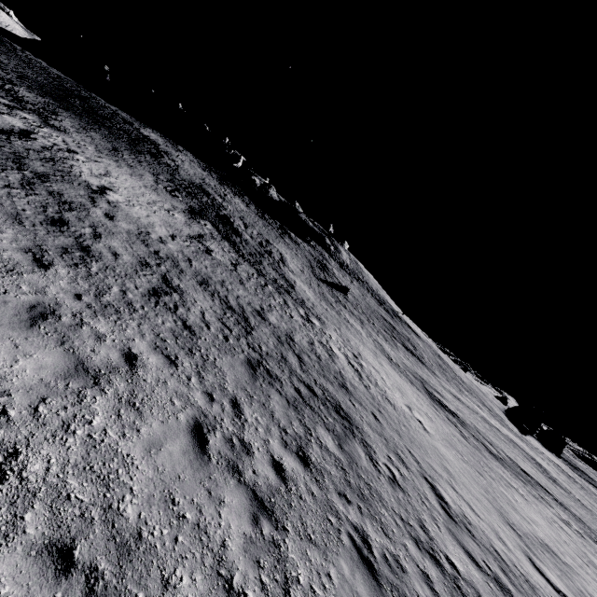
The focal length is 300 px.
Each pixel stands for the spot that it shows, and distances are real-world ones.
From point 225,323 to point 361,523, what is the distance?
25.7 ft

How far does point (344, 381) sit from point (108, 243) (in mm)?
11981

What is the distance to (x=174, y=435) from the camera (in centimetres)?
560

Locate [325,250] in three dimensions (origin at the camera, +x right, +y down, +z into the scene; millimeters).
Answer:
(5480, -9903, 61531)

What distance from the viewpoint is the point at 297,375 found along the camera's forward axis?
11.9 m

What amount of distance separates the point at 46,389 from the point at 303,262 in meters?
37.4

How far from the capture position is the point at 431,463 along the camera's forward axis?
13211 millimetres

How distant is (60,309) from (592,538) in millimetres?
34296

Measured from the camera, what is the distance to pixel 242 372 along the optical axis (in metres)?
9.29

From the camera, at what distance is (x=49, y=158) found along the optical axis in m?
15.1

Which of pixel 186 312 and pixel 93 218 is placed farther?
pixel 93 218

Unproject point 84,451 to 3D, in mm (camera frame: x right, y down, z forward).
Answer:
(-3093, 2203, 4312)

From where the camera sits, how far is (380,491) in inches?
334

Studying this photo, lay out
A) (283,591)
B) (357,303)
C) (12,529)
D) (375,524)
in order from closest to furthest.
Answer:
(12,529) → (283,591) → (375,524) → (357,303)

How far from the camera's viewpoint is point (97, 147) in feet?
77.3

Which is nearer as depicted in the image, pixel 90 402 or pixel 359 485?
pixel 90 402

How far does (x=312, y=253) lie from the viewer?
5216 centimetres

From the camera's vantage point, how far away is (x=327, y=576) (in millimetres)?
5066

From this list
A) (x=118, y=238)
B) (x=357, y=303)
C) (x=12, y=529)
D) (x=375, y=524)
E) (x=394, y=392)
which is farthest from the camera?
(x=357, y=303)

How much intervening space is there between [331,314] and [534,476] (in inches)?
951

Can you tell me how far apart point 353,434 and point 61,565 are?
8.84 metres

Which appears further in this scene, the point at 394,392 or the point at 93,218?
the point at 394,392

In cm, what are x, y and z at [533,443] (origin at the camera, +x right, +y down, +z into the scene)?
(4406, 2724, 5606)
